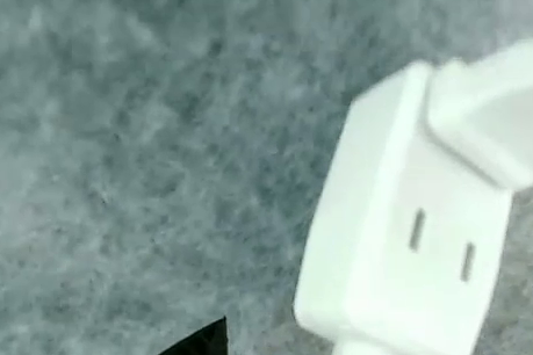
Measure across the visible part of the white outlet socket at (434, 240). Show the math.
Actual size ≈ 3.4 cm
Endpoints: (319, 204), (499, 260)
Apparent size = √((499 - 319)² + (260 - 204)²) = 189 px
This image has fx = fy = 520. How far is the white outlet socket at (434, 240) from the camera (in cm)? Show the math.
Depth = focal length · actual size / apparent size = 520 · 3.4 / 189 = 9.4 cm
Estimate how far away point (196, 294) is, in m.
0.127
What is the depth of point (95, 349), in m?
0.135
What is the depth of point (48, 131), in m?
0.102
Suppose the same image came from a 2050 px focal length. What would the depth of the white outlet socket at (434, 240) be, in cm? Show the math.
Depth = focal length · actual size / apparent size = 2050 · 3.4 / 189 = 36.9 cm
